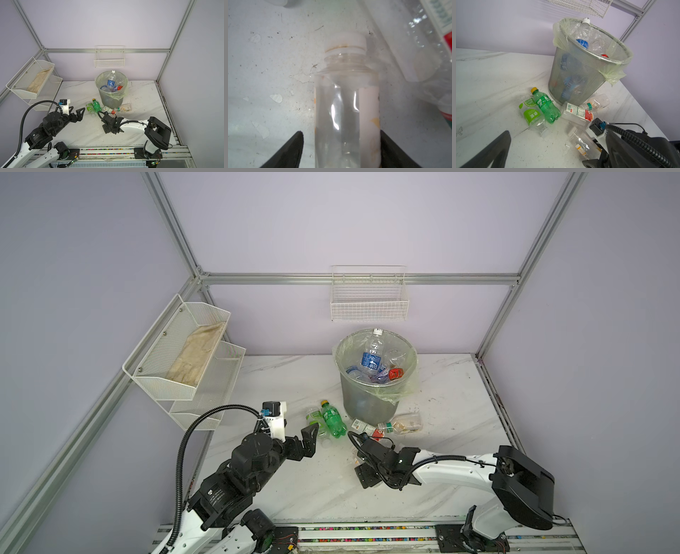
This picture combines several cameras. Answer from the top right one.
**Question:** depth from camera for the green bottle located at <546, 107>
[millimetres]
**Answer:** 358mm

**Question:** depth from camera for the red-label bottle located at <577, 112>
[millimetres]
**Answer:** 386mm

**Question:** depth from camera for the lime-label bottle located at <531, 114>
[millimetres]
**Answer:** 317mm

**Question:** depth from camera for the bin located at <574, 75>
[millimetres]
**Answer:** 323mm

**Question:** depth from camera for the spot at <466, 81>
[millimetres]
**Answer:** 348mm

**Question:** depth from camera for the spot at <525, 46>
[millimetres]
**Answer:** 578mm

